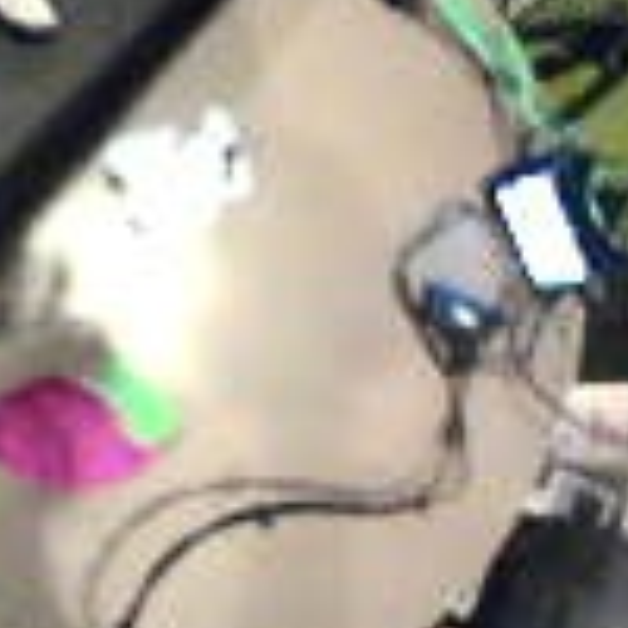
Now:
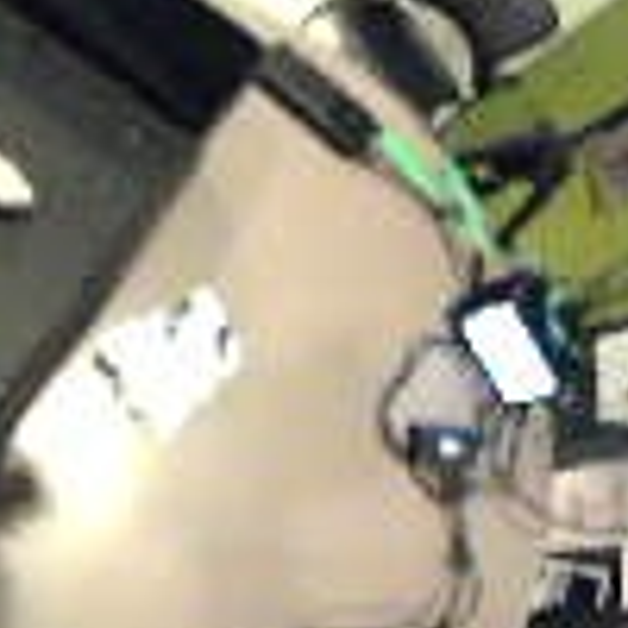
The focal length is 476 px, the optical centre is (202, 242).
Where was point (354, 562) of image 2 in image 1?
[346, 413]
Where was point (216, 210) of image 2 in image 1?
[245, 39]
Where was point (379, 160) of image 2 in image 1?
[431, 14]
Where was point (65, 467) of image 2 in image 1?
[61, 271]
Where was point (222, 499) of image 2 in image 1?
[218, 323]
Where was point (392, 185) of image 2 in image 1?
[442, 41]
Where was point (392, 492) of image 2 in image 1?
[395, 350]
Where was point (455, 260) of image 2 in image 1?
[499, 128]
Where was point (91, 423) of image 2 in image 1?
[91, 229]
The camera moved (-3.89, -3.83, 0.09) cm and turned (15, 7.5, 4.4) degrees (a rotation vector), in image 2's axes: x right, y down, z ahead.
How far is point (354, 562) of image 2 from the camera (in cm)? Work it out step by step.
Same point in image 1: (346, 413)
Lens distortion: too large to triangulate
Depth by eye ≈ 33.3 cm
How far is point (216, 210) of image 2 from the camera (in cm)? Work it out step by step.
Same point in image 1: (245, 39)
Lens distortion: too large to triangulate
Depth by eye ≈ 41.9 cm
